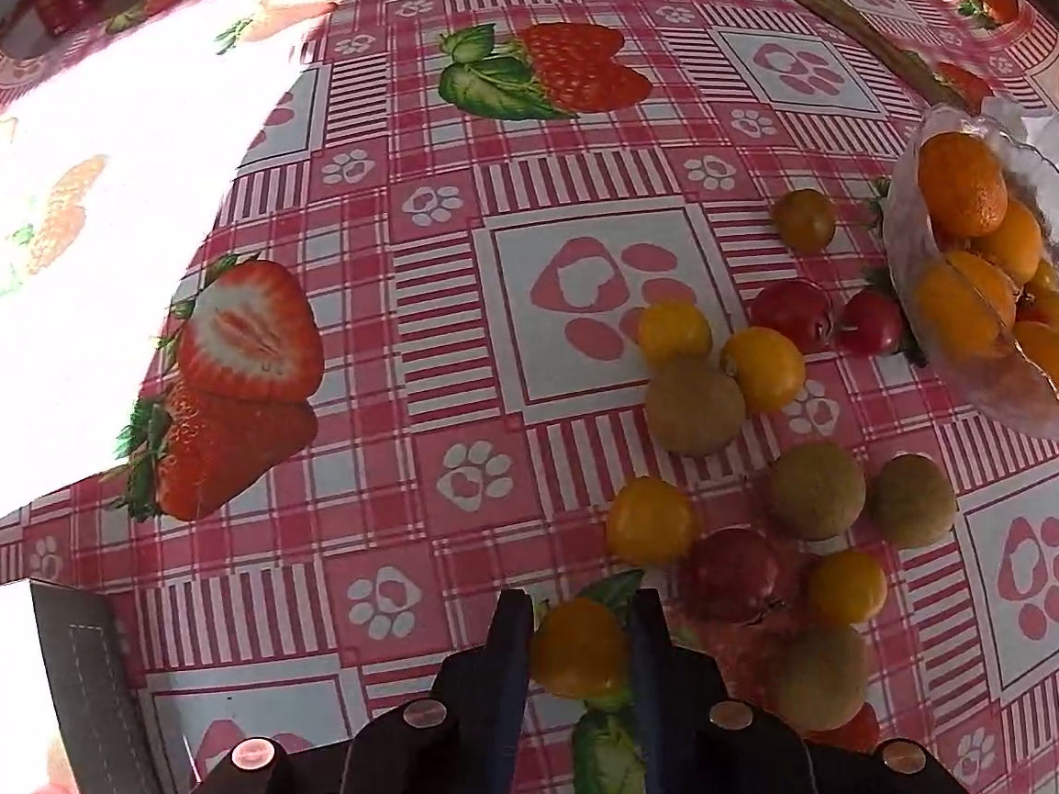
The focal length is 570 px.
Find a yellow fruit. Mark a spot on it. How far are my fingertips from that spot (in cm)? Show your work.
Where the fingertips would meet: at (578, 607), depth ≈ 13.1 cm
Yellow fruit: at (674, 329), depth ≈ 14.3 cm
Ahead = object depth − fingertip depth = 14.3 − 13.1 = 1.2 cm
Right of the fingertips ≈ 2.5 cm
Down from the fingertips ≈ -6.9 cm
Total distance = √(ahead² + right² + down²) = √(1.2² + 2.5² + (-6.9)²) = 7.4 cm
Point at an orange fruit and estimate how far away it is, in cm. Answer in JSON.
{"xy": [959, 175], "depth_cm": 13.3}
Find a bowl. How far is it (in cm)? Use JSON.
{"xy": [1010, 370], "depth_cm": 12.0}
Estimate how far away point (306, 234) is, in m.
0.163
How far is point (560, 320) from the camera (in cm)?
16.0
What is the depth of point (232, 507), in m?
0.136
